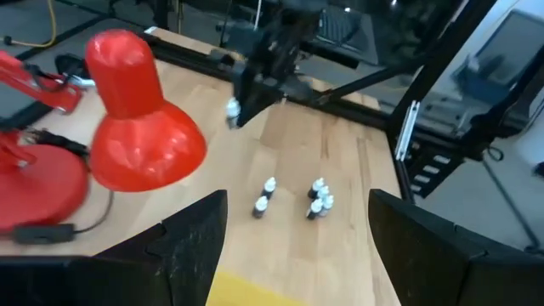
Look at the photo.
- What is the true 3D distance from the spot at pixel (496, 48) to the bottle at (231, 110) (centimeters)?
- 319.9 cm
- Answer this for the image: the spot at pixel (325, 286) closer to the camera than the spot at pixel (496, 48)?
- yes
- How far from the camera would you say the bottle at (231, 110) is (centimeters)?
- 41.8 cm
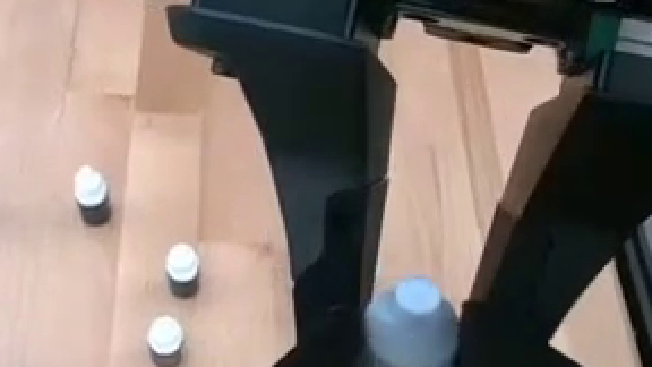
- What is the true 3D distance from the spot at pixel (23, 354) to the small food coloring bottle at (408, 338) (centimeters)?
- 36.6 cm
- Answer this for the image: the spot at pixel (23, 354) closer to the camera than the small food coloring bottle at (408, 338)?
- no
- How far from the camera would you say the spot at pixel (35, 184) is (centimeters)?
- 47.1 cm
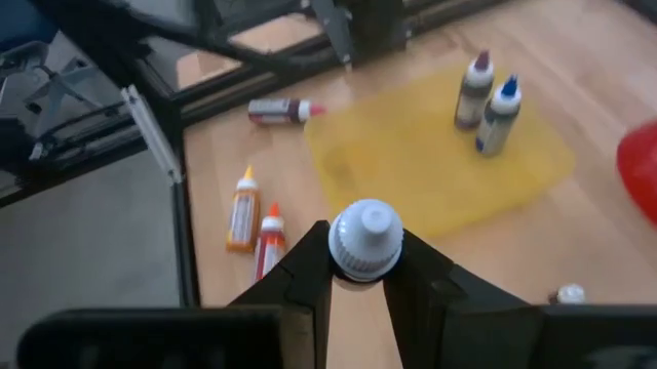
- What is the true 3D distance from the spot at pixel (277, 126) to the white-capped food coloring bottle at (365, 241) (centimeters)?
- 46.9 cm
- Answer this for the image: the spot at pixel (176, 118) closer to the camera than the white-capped food coloring bottle at (365, 241)?
- no
- How far from the camera would you say the spot at pixel (558, 28) is (centimeters)?
- 50.4 cm
